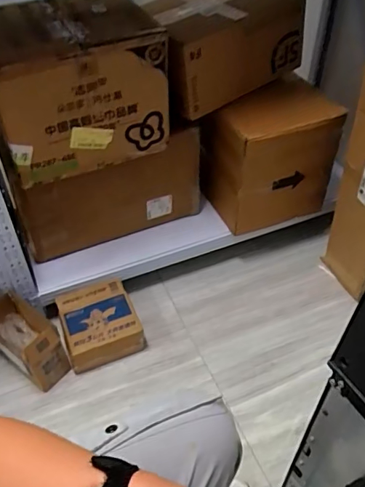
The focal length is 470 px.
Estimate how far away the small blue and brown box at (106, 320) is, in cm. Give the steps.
Edges: (87, 285), (112, 361)
Real span ≈ 22.6 cm
Span in pixels = √((112 - 87)² + (361 - 285)²) = 80 px
Depth = focal length · real span / span in pixels = 470 · 22.6 / 80 = 132.8 cm
